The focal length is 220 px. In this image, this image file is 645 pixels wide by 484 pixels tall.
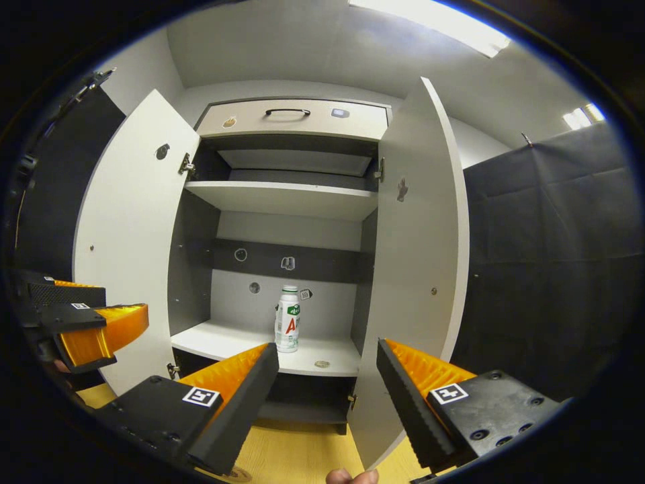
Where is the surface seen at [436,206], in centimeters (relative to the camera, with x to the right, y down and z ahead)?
(12.8, -4.6, 21.6)

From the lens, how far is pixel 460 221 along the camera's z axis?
6.80 inches

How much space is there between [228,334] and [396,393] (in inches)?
23.22

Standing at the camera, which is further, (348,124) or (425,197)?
(348,124)

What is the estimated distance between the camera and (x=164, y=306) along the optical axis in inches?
14.87

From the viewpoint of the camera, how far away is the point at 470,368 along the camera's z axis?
0.69 m

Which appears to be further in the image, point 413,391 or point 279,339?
point 279,339

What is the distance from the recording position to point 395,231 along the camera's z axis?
343 mm

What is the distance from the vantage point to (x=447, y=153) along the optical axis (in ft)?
0.61

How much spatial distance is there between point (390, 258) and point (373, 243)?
0.18 metres

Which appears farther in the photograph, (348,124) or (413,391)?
(348,124)

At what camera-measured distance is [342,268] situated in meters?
0.71

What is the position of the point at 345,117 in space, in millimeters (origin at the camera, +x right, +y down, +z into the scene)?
(57, -361, 463)

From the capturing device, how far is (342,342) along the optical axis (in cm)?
61.6

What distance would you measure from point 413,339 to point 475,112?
10.482 ft

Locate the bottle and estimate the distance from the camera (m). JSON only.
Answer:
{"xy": [287, 319], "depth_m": 0.504}

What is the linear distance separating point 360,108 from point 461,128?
2.31 metres

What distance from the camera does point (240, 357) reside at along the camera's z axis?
11.1 centimetres
